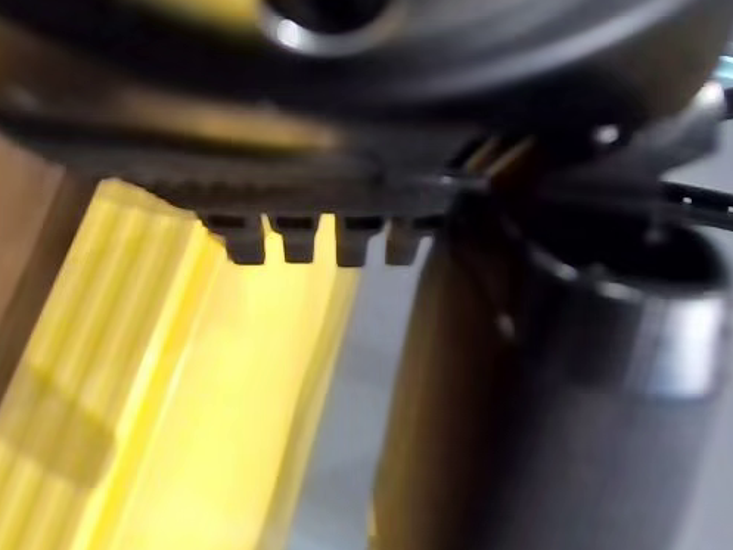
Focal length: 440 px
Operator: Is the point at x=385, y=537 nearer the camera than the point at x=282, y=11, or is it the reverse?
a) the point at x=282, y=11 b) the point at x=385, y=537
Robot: a
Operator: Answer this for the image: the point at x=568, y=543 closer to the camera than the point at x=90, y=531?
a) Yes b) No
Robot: a
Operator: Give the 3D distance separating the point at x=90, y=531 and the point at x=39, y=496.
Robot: 0.8 in
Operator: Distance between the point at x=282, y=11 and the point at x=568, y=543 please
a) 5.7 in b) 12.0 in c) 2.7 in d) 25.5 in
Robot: c
